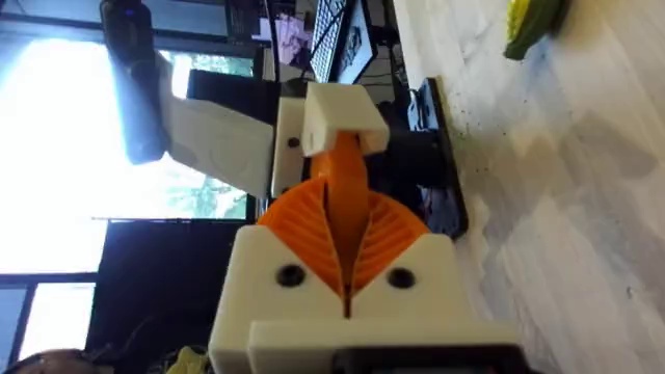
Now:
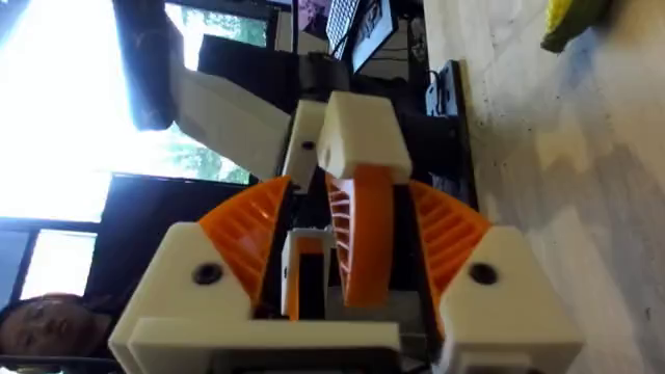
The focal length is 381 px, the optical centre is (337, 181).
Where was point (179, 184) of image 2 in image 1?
[176, 225]
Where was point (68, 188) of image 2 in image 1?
[64, 239]
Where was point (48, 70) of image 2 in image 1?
[41, 123]
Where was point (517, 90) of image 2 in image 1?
[490, 99]
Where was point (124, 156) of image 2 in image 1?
[120, 202]
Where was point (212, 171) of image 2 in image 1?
[208, 210]
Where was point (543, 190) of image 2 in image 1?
[523, 188]
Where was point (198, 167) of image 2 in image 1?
[195, 207]
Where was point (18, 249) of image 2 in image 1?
[16, 306]
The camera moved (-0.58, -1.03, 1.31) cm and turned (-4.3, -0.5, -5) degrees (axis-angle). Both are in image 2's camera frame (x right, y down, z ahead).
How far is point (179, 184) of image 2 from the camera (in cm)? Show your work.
In image 1: (176, 225)
Lens distortion: small
Corrected for the turn = (176, 225) rotated by (4.3, 0.5, 5) degrees = (179, 182)
Parallax in y = 182 − 184 = -2 px, too small to triangulate
Depth ≈ 200.9 cm
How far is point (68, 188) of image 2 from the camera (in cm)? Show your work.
In image 1: (64, 239)
Lens distortion: small
Corrected for the turn = (64, 239) rotated by (4.3, 0.5, 5) degrees = (68, 186)
Parallax in y = 186 − 188 = -2 px, too small to triangulate
Depth ≈ 226.5 cm
